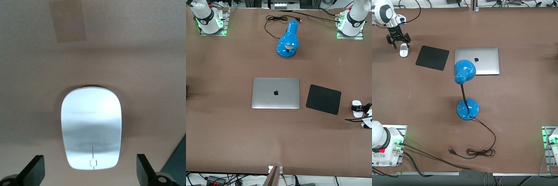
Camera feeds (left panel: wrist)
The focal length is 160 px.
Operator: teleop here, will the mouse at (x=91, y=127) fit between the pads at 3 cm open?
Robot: No.
